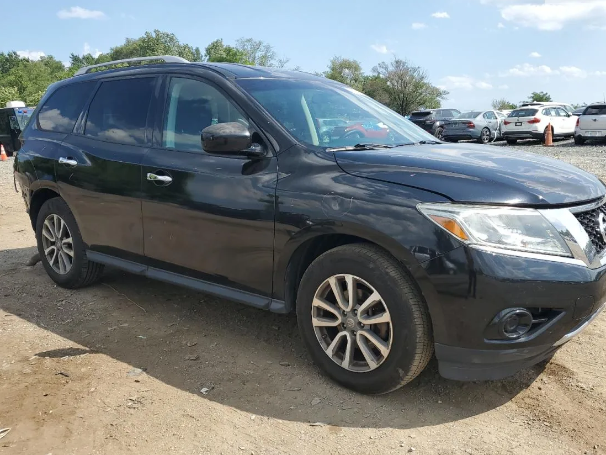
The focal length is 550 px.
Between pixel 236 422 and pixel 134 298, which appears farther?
pixel 134 298

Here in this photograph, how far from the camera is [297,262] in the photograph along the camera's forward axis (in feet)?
10.8

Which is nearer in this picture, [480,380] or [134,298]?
[480,380]

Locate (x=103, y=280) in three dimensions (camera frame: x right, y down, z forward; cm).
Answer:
(-191, 51, 536)

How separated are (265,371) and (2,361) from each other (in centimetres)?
181

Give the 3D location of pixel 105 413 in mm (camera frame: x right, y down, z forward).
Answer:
(-1088, 1025, 3066)

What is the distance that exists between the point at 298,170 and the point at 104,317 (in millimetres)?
2273

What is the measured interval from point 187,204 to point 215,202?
0.26 metres

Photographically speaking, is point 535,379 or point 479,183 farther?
point 535,379

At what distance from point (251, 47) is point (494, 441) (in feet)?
245

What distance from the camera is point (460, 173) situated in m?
2.83

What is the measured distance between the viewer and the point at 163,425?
2.93 m

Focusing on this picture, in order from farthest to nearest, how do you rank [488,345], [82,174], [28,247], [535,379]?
[28,247]
[82,174]
[535,379]
[488,345]

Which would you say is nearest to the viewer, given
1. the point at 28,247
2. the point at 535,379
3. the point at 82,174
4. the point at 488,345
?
the point at 488,345

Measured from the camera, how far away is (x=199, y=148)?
3746mm

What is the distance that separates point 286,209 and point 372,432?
1.30 meters

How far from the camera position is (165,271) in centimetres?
403

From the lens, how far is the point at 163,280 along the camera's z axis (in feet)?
13.3

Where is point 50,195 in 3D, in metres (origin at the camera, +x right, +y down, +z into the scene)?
(-2.31, -0.29, 5.16)

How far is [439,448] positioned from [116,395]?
186 cm

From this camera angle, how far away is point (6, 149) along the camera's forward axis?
26591 millimetres

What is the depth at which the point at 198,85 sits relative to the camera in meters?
3.89

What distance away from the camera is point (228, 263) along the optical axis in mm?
3567
